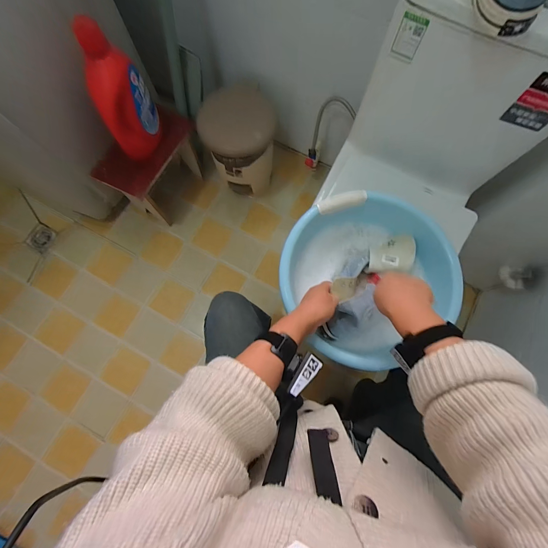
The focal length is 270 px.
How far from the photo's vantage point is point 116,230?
120.7 cm

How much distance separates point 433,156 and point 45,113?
1140 millimetres

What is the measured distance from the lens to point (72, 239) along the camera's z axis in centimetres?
120.7

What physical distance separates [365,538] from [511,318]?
3.325ft

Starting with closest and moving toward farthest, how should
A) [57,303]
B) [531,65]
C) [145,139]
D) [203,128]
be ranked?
[531,65]
[145,139]
[203,128]
[57,303]

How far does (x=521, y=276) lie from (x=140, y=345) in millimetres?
1443

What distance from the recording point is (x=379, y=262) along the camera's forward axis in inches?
23.53

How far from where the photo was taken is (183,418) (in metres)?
0.30

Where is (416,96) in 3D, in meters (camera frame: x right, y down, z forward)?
(0.375, -0.465, 0.713)

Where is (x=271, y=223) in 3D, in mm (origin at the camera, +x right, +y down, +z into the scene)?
(-9, -223, 1196)

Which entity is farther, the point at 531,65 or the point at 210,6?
the point at 210,6

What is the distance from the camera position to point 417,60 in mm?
670

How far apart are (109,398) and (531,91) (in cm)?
140.4

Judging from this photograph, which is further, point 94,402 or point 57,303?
point 57,303

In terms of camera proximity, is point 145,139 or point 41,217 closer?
point 145,139

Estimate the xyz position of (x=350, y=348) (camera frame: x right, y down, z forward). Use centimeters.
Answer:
(16.1, 15.7, 57.4)

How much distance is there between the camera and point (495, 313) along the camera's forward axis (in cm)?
96.8

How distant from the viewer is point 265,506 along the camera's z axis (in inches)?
8.36

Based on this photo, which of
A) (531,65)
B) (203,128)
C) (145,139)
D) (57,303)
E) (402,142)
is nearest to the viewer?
(531,65)

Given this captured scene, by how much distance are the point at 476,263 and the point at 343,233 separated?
0.69 meters

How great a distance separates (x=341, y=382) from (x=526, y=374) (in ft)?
2.61

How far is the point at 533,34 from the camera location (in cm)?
43.0

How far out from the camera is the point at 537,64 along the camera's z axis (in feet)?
1.47
